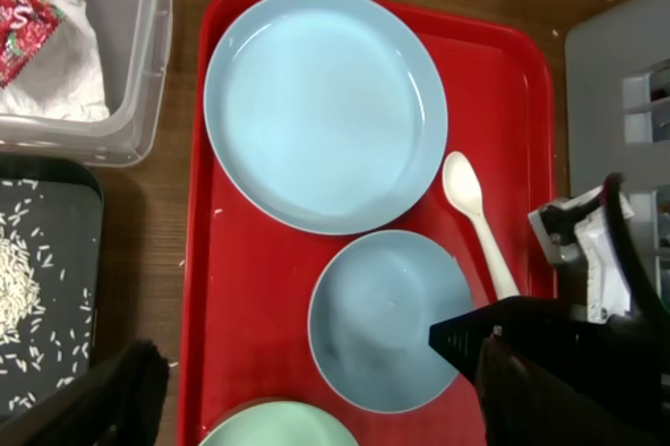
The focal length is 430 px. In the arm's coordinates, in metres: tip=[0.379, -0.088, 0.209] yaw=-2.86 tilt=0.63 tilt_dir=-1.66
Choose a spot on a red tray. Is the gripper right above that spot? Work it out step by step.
Red tray: at (256, 261)
Where the gripper would land: (242, 292)
Gap right in the picture ≈ 0.009 m
Gap up in the picture ≈ 0.021 m
Picture right, in the arm's axes = (cos(yaw), sin(yaw)) = (cos(-2.86), sin(-2.86)) = (-0.961, -0.278)
Picture up, in the arm's axes = (-sin(yaw), cos(yaw)) = (0.278, -0.961)
Move = gap right · picture right + gap up · picture up = 0.009 · (-0.961, -0.278) + 0.021 · (0.278, -0.961) = (-0.003, -0.023) m
Target = tip + move = (0.379, -0.088) + (-0.003, -0.023) = (0.376, -0.111) m
Length of the move = √((-0.003)² + (-0.023)²) = 0.023 m
Lined up (within 0.02 m)? 0.023 ≥ 0.02, so no
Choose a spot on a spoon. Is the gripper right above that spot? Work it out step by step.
Spoon: at (460, 184)
Where the gripper would land: (242, 292)
Gap right in the picture ≈ 0.171 m
Gap up in the picture ≈ 0.086 m
Picture right, in the arm's axes = (cos(yaw), sin(yaw)) = (cos(-2.86), sin(-2.86)) = (-0.961, -0.278)
Picture up, in the arm's axes = (-sin(yaw), cos(yaw)) = (0.278, -0.961)
Move = gap right · picture right + gap up · picture up = 0.171 · (-0.961, -0.278) + 0.086 · (0.278, -0.961) = (-0.140, -0.130) m
Target = tip + move = (0.379, -0.088) + (-0.140, -0.130) = (0.239, -0.218) m
Length of the move = √((-0.140)² + (-0.130)²) = 0.191 m
Lined up (within 0.02 m)? 0.191 ≥ 0.02, so no
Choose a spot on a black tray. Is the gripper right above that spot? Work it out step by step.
Black tray: at (65, 207)
Where the gripper would land: (242, 292)
Gap right in the picture ≈ -0.116 m
Gap up in the picture ≈ 0.055 m
Picture right, in the arm's axes = (cos(yaw), sin(yaw)) = (cos(-2.86), sin(-2.86)) = (-0.961, -0.278)
Picture up, in the arm's axes = (-sin(yaw), cos(yaw)) = (0.278, -0.961)
Move = gap right · picture right + gap up · picture up = -0.116 · (-0.961, -0.278) + 0.055 · (0.278, -0.961) = (0.127, -0.021) m
Target = tip + move = (0.379, -0.088) + (0.127, -0.021) = (0.506, -0.109) m
Length of the move = √(0.127² + (-0.021)²) = 0.129 m
Lined up (within 0.02 m)? 0.129 ≥ 0.02, so no
